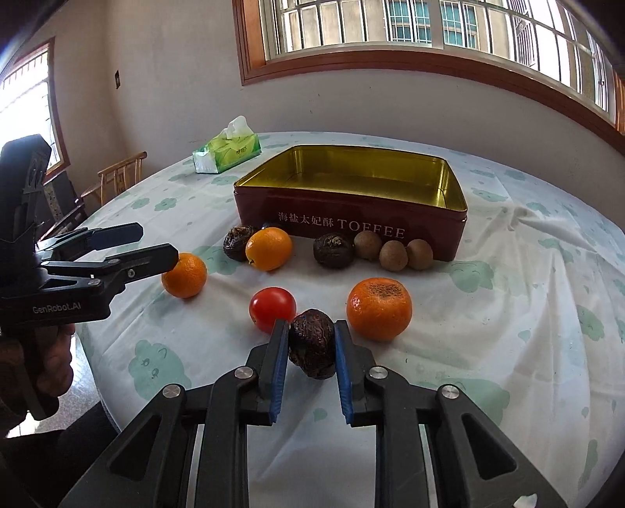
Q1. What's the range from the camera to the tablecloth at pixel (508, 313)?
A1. 144 millimeters

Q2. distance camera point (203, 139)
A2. 1129 millimeters

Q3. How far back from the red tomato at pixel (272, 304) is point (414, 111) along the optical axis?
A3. 415 millimeters

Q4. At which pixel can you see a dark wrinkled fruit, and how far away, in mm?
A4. (313, 343), 108 millimeters

